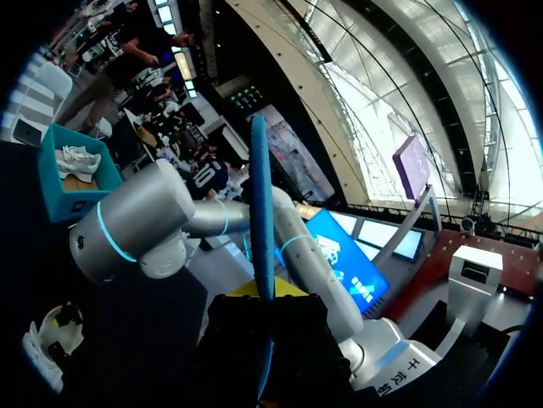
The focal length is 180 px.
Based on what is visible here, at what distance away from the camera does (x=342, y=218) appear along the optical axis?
4389 mm

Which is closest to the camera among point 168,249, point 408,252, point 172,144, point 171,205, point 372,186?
point 171,205

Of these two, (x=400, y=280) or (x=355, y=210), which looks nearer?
(x=400, y=280)

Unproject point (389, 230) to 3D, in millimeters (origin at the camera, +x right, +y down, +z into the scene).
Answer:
(2272, 431, 2850)

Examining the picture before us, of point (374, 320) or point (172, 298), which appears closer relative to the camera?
point (374, 320)

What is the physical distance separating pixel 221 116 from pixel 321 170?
13.441ft

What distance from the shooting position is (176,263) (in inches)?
10.61

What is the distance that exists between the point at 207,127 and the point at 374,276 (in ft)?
20.94

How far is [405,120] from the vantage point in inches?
117.14

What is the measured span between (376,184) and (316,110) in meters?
2.93

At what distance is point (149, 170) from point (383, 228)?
374.9 cm

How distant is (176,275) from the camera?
783 millimetres

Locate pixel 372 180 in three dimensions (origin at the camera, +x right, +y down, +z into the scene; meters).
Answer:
(3.198, -0.853, 4.903)

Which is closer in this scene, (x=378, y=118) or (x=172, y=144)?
(x=172, y=144)

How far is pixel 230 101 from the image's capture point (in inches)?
211.59

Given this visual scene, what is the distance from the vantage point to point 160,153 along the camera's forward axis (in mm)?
1895

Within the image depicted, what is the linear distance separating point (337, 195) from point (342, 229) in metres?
5.20

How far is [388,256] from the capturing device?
5.392 ft

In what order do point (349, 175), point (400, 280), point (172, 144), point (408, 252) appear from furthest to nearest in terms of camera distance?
point (349, 175), point (172, 144), point (408, 252), point (400, 280)

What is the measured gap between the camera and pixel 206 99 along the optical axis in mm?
5562

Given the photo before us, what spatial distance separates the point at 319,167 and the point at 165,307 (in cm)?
626.2

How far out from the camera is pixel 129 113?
1516 mm

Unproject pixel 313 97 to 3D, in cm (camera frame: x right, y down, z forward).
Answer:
(132.0, -336.7, 461.8)
